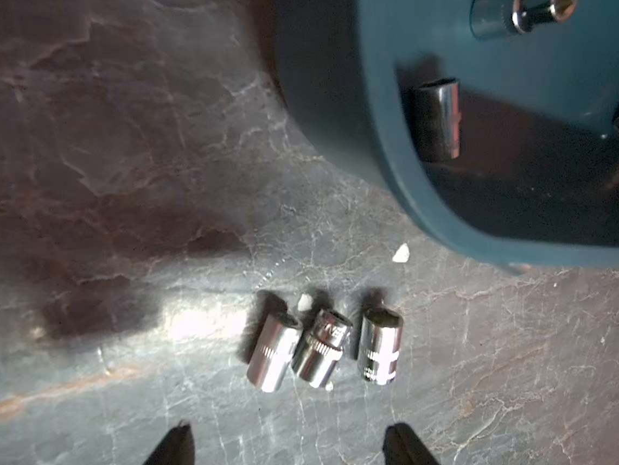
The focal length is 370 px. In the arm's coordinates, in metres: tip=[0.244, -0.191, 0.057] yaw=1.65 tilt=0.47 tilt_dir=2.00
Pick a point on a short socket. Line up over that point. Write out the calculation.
Short socket: at (280, 334)
Where the gripper would land: (233, 343)
Gap right in the image ≈ 0.014 m
Gap up in the image ≈ 0.006 m
Image right, in the arm's axes = (cos(yaw), sin(yaw)) = (cos(1.65), sin(1.65)) = (-0.079, 0.997)
Image up, in the arm's axes = (-sin(yaw), cos(yaw)) = (-0.997, -0.079)
Move = gap right × image right + gap up × image up = 0.014 × (-0.079, 0.997) + 0.006 × (-0.997, -0.079) = (-0.007, 0.013) m
Goal = tip + move = (0.244, -0.191) + (-0.007, 0.013) = (0.237, -0.178) m
Distance to move = √((-0.007)² + 0.013²) = 0.015 m
Lined up already (within 0.02 m)? 0.015 < 0.02, so yes
